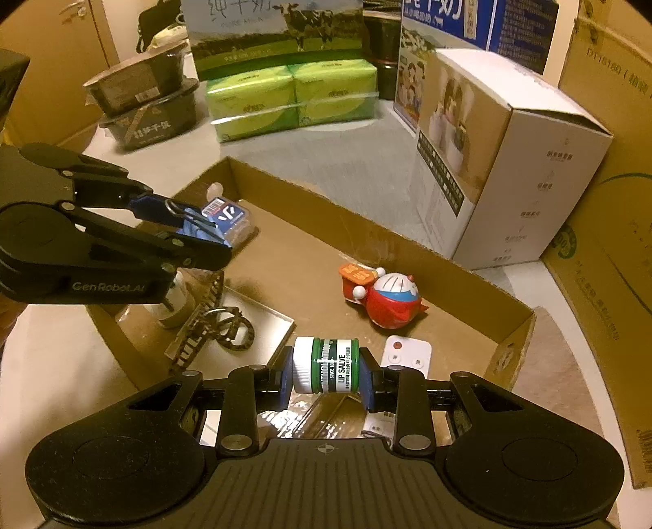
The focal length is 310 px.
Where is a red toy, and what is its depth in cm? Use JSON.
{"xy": [390, 298], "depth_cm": 22.6}
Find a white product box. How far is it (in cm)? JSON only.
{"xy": [508, 151], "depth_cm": 16.7}
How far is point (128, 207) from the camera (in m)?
0.162
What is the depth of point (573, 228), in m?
0.235
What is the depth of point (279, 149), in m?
0.411
